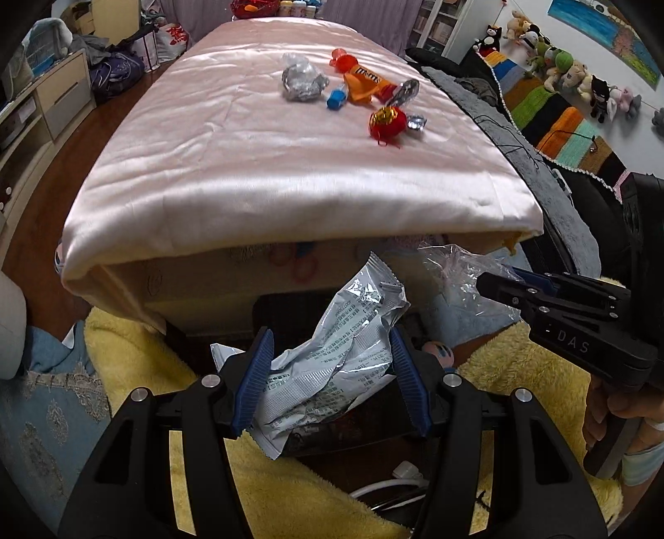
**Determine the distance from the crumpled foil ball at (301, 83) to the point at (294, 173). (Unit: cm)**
15.3

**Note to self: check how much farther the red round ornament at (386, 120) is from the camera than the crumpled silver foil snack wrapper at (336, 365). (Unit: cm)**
11.3

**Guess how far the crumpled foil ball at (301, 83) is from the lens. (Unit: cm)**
23.7

